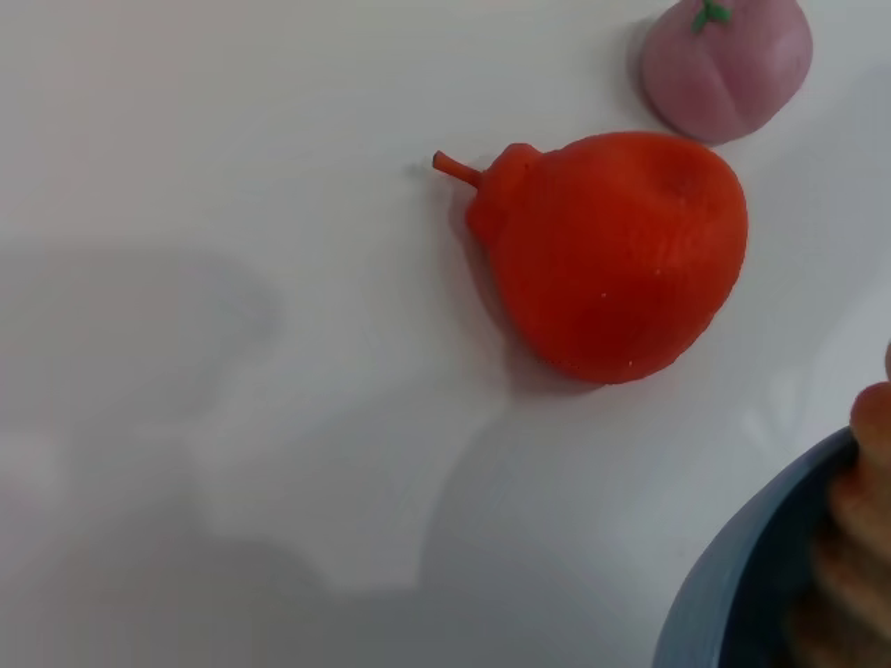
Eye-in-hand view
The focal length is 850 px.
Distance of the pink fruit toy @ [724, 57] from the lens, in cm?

32.8 centimetres or so.

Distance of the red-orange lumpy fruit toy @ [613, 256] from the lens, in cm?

24.8 centimetres or so.

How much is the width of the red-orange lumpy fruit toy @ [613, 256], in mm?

I'd say 81 millimetres.

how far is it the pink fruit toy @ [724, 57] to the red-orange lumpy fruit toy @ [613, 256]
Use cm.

Roughly 13.0 centimetres in a straight line.

